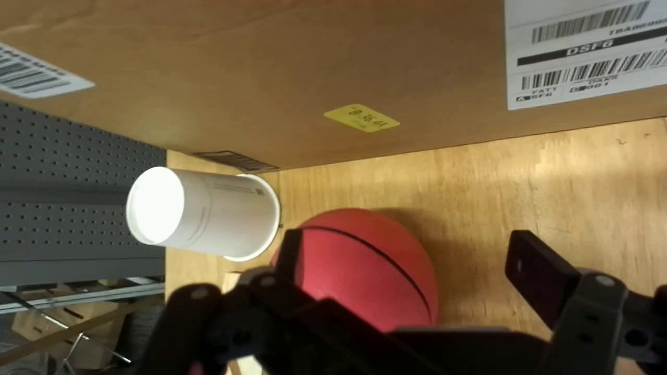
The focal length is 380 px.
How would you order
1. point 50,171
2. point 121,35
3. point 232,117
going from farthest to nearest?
point 50,171
point 232,117
point 121,35

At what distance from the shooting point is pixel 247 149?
0.28 meters

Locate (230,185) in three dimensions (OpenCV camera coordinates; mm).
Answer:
(-87, -4, 319)

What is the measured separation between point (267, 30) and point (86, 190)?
0.92 metres

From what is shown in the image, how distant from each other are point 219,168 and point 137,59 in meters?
0.26

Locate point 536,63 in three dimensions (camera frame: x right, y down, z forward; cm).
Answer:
(8.7, -5.5, 16.6)

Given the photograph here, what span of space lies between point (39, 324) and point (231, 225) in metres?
1.63

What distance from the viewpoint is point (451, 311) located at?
0.29 m

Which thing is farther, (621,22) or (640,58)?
(640,58)

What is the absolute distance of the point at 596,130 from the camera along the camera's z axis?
0.27 metres

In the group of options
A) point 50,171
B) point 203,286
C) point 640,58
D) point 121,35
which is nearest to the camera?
point 203,286

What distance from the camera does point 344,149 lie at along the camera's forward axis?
0.29m

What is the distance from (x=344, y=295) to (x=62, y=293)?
1.74m

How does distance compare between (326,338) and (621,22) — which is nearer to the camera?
(326,338)

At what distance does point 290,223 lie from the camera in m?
0.35

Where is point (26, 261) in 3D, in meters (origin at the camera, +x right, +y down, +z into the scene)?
(-0.632, 0.146, 0.783)

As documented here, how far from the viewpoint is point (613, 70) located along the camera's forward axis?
175 mm

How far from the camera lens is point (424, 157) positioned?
12.34 inches

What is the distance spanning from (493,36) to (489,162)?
166 millimetres

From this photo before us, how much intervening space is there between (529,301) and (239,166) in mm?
263

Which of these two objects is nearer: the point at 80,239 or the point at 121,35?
the point at 121,35

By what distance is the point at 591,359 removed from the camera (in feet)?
0.25

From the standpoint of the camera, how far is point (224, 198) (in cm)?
30.5
